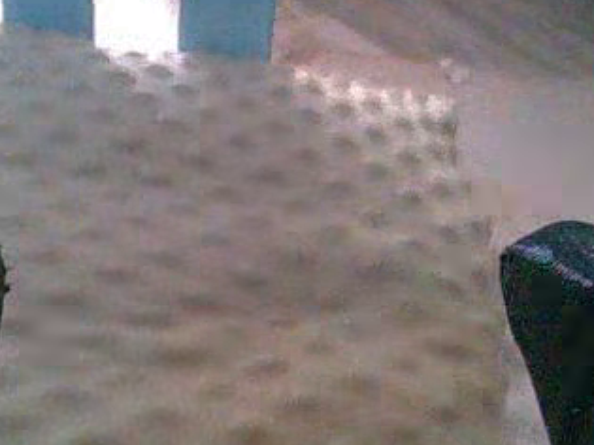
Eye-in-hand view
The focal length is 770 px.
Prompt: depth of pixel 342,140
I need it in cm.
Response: Looks like 30.5 centimeters.

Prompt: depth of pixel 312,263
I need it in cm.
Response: Looks like 25.6 centimeters.

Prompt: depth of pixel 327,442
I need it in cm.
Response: Looks like 20.7 centimeters.

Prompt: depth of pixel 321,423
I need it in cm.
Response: Looks like 21.1 centimeters.

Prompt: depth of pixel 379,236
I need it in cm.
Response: Looks like 26.8 centimeters.

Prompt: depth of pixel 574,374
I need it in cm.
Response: Looks like 9.2 centimeters.

